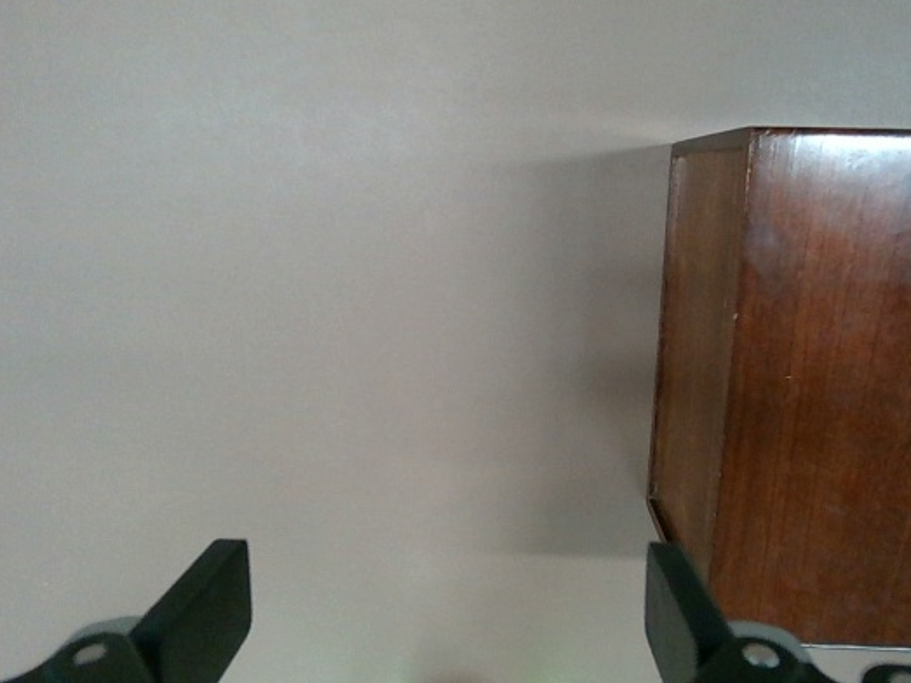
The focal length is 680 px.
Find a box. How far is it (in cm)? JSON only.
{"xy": [868, 387], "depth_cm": 42.2}
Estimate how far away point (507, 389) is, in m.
0.66
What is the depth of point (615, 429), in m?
0.66
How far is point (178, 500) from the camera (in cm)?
69.5
